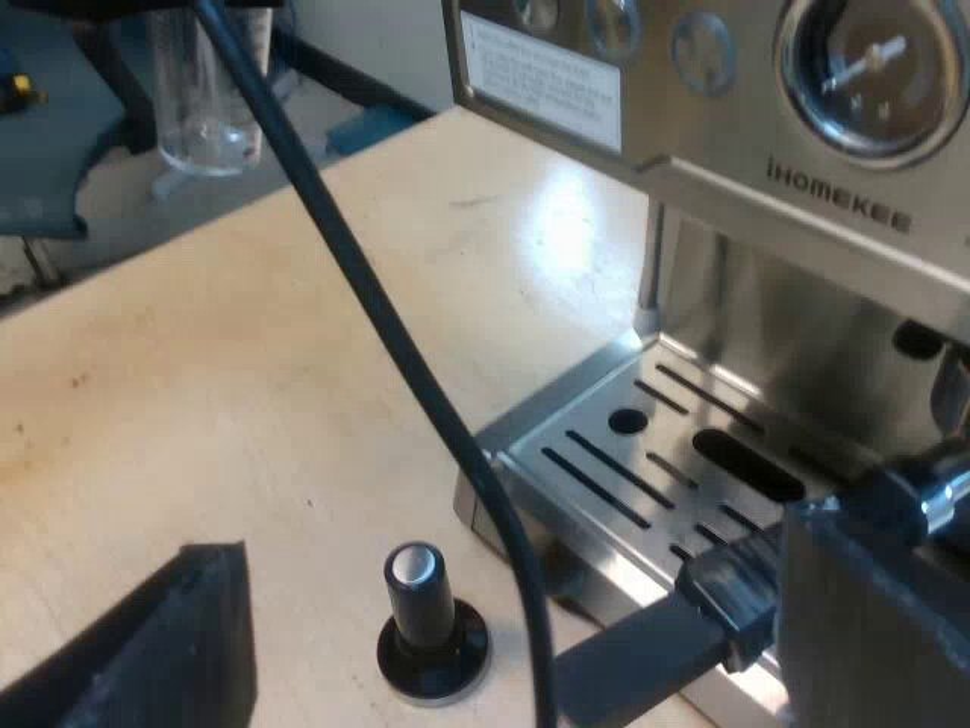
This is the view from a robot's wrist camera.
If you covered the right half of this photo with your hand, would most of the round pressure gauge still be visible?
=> No
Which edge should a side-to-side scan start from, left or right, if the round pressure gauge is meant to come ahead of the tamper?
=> Right
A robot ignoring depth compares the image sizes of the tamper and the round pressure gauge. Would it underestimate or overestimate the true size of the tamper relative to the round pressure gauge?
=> Underestimate
